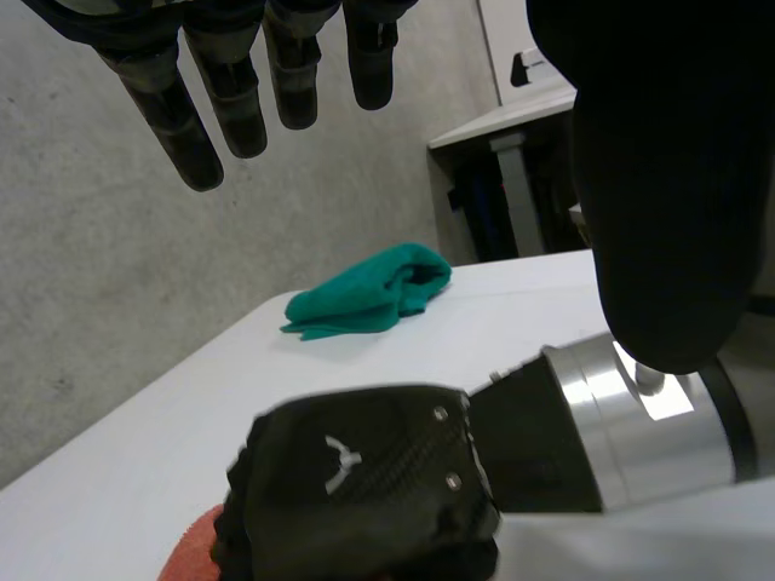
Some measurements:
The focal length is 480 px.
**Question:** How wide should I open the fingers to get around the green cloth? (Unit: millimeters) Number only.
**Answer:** 99

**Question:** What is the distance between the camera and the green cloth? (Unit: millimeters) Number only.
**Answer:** 638

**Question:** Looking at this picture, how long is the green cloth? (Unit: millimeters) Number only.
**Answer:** 242

